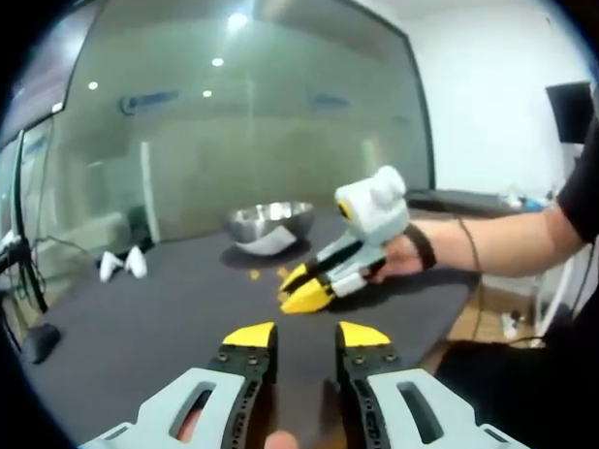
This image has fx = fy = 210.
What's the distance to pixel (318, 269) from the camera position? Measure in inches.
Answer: 10.5
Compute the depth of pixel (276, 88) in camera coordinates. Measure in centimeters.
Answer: 70.6
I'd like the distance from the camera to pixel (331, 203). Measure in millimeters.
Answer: 916
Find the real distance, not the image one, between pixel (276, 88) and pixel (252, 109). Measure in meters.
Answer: 0.143
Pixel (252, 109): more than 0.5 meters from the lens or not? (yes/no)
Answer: Yes.
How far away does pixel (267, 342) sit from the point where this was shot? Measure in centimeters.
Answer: 8.4
